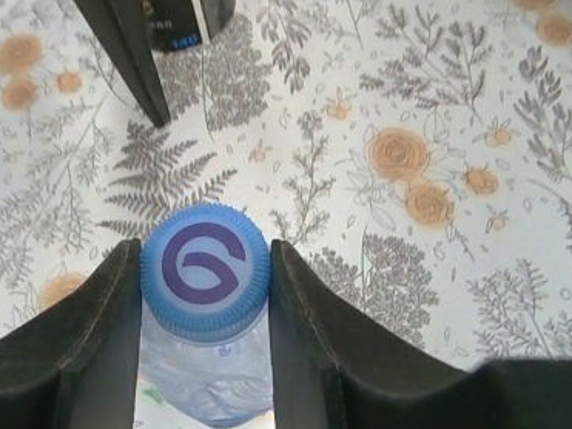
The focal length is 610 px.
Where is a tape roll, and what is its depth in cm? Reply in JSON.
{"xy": [190, 0], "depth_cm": 42.3}
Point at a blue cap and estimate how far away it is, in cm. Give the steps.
Pixel: (204, 260)
Edges: (205, 204), (205, 343)
Apparent span = 343 − 204 = 139 px
True span ≈ 3.1 cm
Depth = focal length × true span ÷ apparent span = 610 × 3.1 ÷ 139 = 13.6 cm
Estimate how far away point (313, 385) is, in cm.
7.9
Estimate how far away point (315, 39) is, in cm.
46.0
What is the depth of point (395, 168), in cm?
40.4
